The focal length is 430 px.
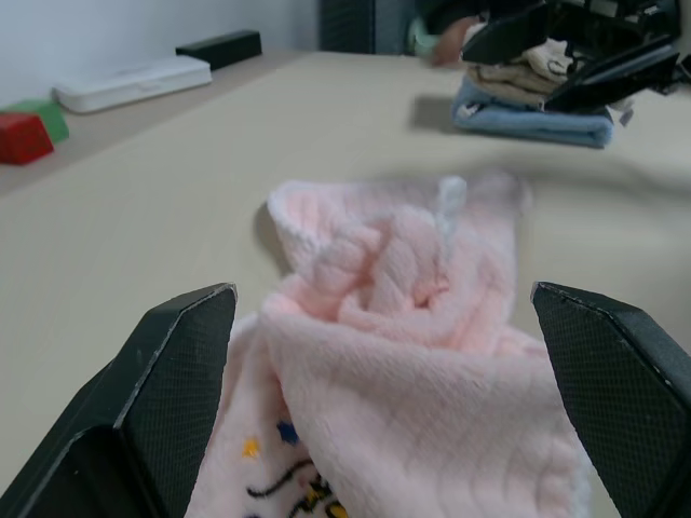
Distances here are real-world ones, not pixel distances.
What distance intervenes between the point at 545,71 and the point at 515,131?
0.06 metres

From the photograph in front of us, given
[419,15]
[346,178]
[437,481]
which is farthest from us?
[419,15]

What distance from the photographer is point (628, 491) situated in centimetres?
6.7

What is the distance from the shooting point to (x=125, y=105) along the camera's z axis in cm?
56.4

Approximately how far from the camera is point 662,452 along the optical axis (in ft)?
0.20

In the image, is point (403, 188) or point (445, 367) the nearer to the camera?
point (445, 367)

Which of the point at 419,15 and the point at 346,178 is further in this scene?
the point at 419,15

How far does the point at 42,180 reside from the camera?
382mm

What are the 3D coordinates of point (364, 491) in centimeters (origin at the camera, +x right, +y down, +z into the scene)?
(0.6, 7.1, 13.2)

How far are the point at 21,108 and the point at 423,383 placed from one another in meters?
0.51

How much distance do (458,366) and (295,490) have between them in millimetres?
71

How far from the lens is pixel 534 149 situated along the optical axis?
0.41 meters

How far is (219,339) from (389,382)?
0.224 ft

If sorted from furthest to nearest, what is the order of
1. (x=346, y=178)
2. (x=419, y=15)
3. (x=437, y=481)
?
(x=419, y=15) > (x=346, y=178) > (x=437, y=481)

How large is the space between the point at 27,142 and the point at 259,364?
39.8 centimetres

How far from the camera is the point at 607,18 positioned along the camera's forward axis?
242 mm

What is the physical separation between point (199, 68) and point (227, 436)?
60.0 cm

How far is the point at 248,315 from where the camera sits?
210 mm

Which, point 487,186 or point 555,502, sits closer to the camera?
point 555,502

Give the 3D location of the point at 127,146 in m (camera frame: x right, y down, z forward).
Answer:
(-0.227, -0.122, 0.443)

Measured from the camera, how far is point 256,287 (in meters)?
0.24

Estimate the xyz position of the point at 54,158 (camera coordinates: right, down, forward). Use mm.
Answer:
(-292, -105, 423)

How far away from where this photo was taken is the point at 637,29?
0.772 feet
